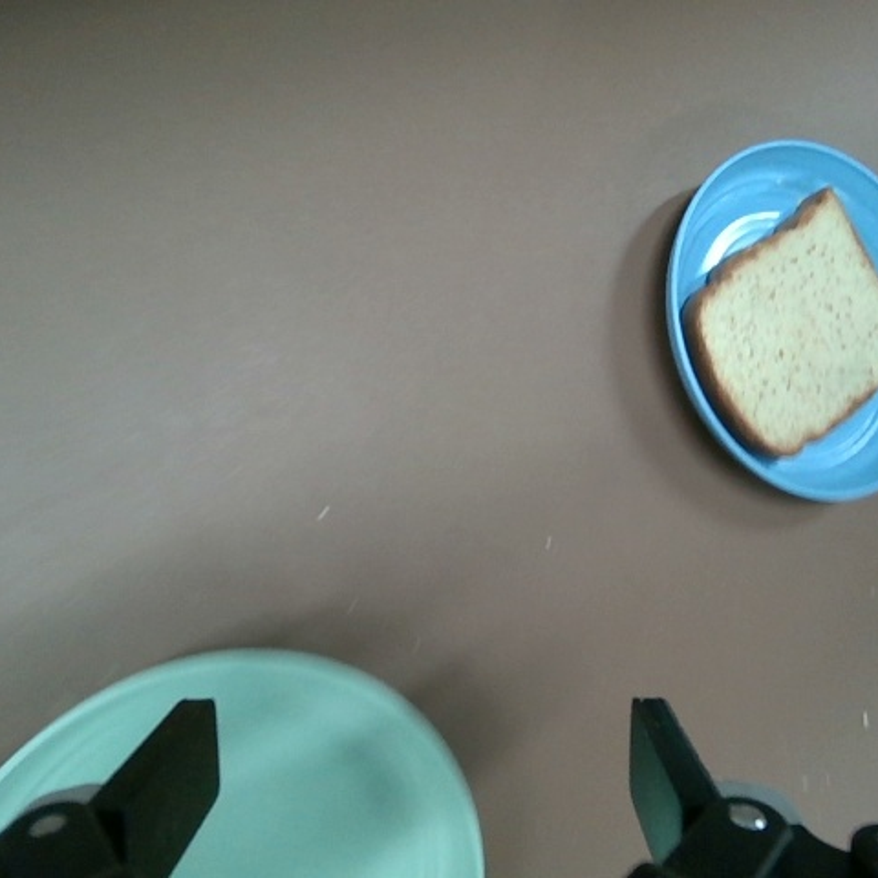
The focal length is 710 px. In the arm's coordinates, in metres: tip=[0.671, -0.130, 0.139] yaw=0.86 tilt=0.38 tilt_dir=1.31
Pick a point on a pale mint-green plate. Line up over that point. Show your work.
Pale mint-green plate: pixel (341, 781)
Going straight down, the gripper lands at: (329, 616)
Offset right in the picture ~ 0.002 m
Offset up in the picture ~ -0.065 m
Picture right, in the arm's axes = (cos(yaw), sin(yaw)) = (cos(0.86), sin(0.86)) = (0.652, 0.758)
Picture up, in the arm's axes = (-sin(yaw), cos(yaw)) = (-0.758, 0.652)
Move = offset right * picture right + offset up * picture up = 0.002 * (0.652, 0.758) + (-0.065) * (-0.758, 0.652) = (0.051, -0.041) m
New position = tip + move = (0.671, -0.130) + (0.051, -0.041) = (0.722, -0.171) m
Distance to move = sqrt(0.051**2 + (-0.041)**2) = 0.065 m
Lined up before the move (within 0.02 m)? 0.065 >= 0.02, so no
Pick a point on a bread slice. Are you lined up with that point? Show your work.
Bread slice: pixel (800, 330)
Going straight down, the gripper lands at: (329, 616)
Offset right in the picture ~ 0.241 m
Offset up in the picture ~ 0.134 m
Picture right, in the arm's axes = (cos(yaw), sin(yaw)) = (cos(0.86), sin(0.86)) = (0.652, 0.758)
Picture up, in the arm's axes = (-sin(yaw), cos(yaw)) = (-0.758, 0.652)
Move = offset right * picture right + offset up * picture up = 0.241 * (0.652, 0.758) + 0.134 * (-0.758, 0.652) = (0.056, 0.270) m
New position = tip + move = (0.671, -0.130) + (0.056, 0.270) = (0.727, 0.140) m
Distance to move = sqrt(0.056**2 + 0.270**2) = 0.276 m
Lined up (within 0.02 m)? 0.276 >= 0.02, so no
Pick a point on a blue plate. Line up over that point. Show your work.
Blue plate: pixel (760, 187)
Going straight down, the gripper lands at: (329, 616)
Offset right in the picture ~ 0.247 m
Offset up in the picture ~ 0.225 m
Picture right, in the arm's axes = (cos(yaw), sin(yaw)) = (cos(0.86), sin(0.86)) = (0.652, 0.758)
Picture up, in the arm's axes = (-sin(yaw), cos(yaw)) = (-0.758, 0.652)
Move = offset right * picture right + offset up * picture up = 0.247 * (0.652, 0.758) + 0.225 * (-0.758, 0.652) = (-0.010, 0.334) m
New position = tip + move = (0.671, -0.130) + (-0.010, 0.334) = (0.661, 0.204) m
Distance to move = sqrt((-0.010)**2 + 0.334**2) = 0.334 m
Lined up before the move (within 0.02 m)? 0.334 >= 0.02, so no
